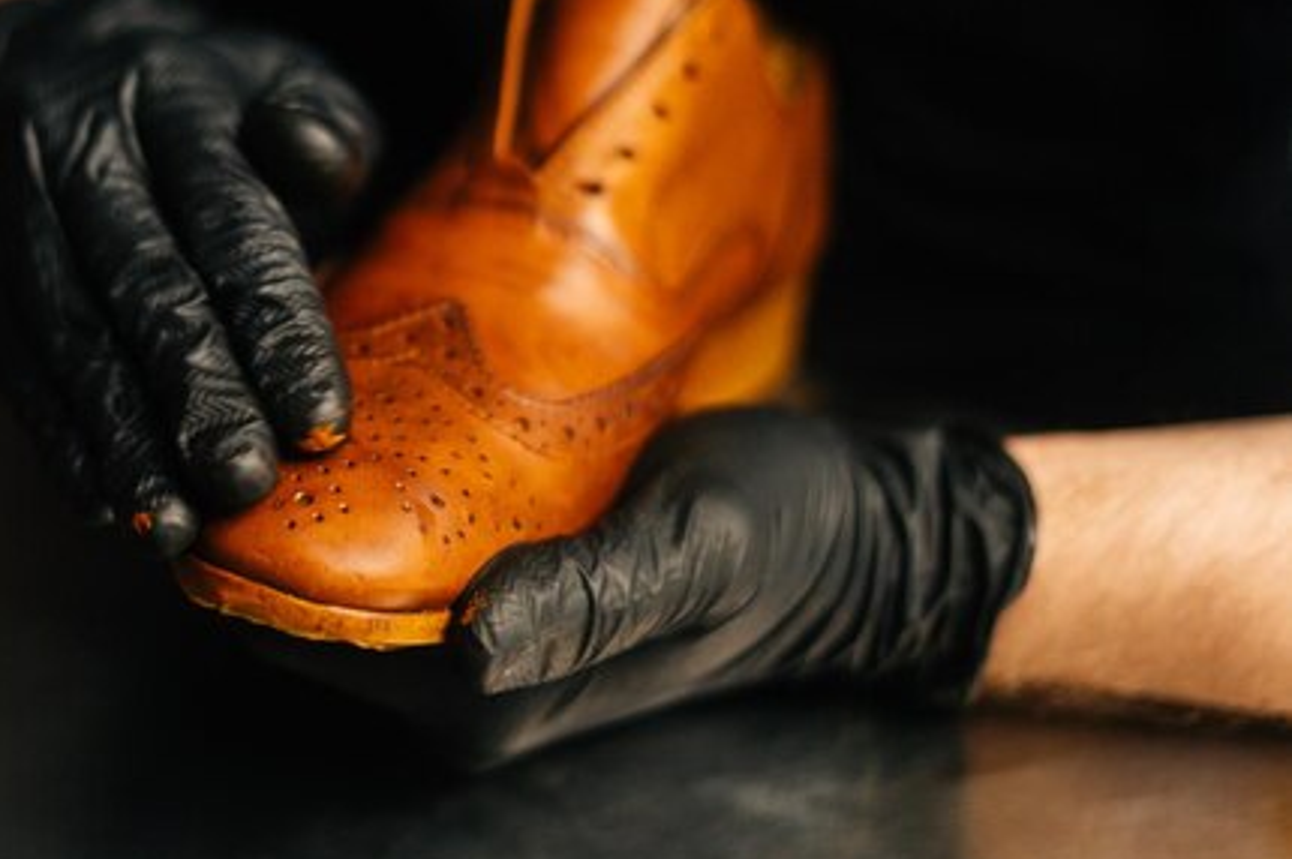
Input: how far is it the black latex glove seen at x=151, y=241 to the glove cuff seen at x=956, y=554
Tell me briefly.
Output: Roughly 255mm.
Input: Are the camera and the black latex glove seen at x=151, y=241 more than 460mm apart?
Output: Yes.
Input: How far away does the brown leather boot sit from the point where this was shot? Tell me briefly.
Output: About 908mm from the camera.
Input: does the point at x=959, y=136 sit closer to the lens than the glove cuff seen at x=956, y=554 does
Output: No.
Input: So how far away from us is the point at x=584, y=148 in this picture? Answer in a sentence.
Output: I'd estimate 930mm.
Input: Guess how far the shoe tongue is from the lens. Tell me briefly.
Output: 947mm.
